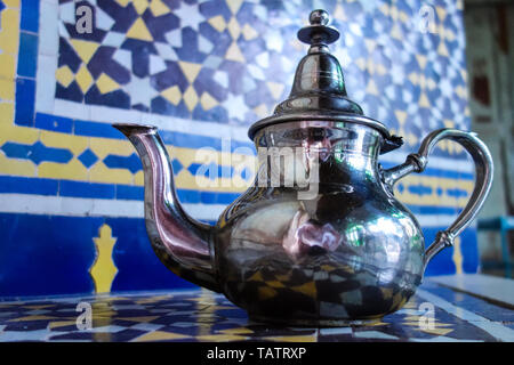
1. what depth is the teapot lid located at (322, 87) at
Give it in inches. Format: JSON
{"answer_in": 18}
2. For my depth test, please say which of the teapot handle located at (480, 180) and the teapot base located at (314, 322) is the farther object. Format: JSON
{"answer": "teapot handle"}
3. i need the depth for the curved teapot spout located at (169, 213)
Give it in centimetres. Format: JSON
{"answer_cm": 46}
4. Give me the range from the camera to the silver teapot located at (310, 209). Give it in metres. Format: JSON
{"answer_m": 0.42}
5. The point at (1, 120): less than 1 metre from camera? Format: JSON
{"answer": true}
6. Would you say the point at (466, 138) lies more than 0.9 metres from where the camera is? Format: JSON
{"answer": false}
